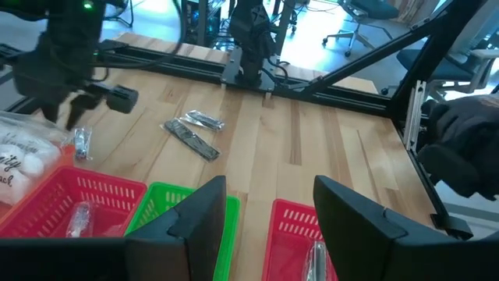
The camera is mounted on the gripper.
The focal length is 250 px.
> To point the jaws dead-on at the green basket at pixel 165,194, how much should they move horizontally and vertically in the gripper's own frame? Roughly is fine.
5 in left, 5 in down
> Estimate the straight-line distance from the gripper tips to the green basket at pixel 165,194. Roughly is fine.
10 in
